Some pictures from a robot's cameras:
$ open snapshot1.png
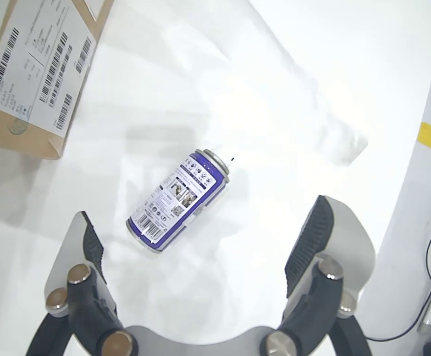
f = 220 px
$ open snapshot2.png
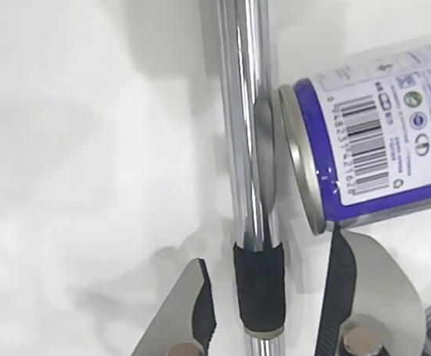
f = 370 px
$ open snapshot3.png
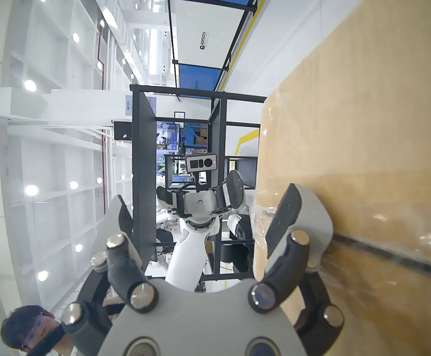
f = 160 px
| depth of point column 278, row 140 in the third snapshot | 14.6 cm. |
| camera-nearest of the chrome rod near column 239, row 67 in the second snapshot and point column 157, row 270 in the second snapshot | The chrome rod near column 239, row 67 in the second snapshot. |
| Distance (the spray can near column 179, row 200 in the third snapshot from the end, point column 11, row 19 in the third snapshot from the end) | 15.5 cm. |
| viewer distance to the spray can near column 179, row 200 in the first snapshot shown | 18.4 cm. |
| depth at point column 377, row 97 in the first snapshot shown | 25.4 cm. |
